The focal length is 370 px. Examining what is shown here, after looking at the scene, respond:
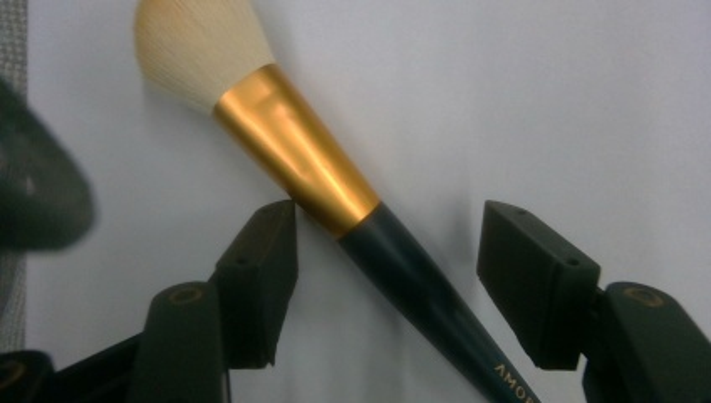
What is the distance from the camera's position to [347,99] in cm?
11.3

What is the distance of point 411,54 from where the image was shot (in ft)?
0.375

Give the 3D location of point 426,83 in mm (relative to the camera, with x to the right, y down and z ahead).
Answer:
(23, -37, 115)

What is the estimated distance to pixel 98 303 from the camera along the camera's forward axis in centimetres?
10.9

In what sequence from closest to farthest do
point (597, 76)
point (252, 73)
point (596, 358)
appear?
1. point (596, 358)
2. point (252, 73)
3. point (597, 76)

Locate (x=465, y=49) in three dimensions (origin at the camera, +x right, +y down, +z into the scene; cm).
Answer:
(3.5, -4.8, 11.6)

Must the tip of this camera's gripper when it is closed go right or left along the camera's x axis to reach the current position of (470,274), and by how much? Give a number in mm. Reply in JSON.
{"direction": "right", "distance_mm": 26}

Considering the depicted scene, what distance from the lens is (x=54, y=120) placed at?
0.350ft

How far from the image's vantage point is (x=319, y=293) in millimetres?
107

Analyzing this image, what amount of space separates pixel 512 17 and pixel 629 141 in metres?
0.058

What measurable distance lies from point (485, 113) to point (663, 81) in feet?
0.211

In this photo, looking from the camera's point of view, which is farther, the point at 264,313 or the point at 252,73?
the point at 252,73

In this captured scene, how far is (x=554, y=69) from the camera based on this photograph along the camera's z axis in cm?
11.9

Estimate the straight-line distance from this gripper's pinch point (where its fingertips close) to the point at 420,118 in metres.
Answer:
0.035

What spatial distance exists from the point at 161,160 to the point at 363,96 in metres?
0.064

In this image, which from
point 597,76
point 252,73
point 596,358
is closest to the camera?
point 596,358

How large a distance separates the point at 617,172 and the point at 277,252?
0.380 feet

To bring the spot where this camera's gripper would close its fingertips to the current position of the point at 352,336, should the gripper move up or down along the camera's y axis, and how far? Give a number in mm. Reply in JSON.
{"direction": "down", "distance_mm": 37}

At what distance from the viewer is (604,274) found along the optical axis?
0.400ft

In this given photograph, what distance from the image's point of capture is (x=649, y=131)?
12.3cm

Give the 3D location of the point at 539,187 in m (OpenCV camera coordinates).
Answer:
(0.060, -0.005, 0.119)

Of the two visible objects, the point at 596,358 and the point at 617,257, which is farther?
the point at 617,257

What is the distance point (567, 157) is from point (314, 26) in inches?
3.61

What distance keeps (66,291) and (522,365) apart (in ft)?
0.448

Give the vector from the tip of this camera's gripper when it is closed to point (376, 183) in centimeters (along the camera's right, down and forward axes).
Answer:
(-0.2, -1.2, 0.2)

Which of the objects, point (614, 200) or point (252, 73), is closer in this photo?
point (252, 73)

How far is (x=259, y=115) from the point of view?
0.097 meters
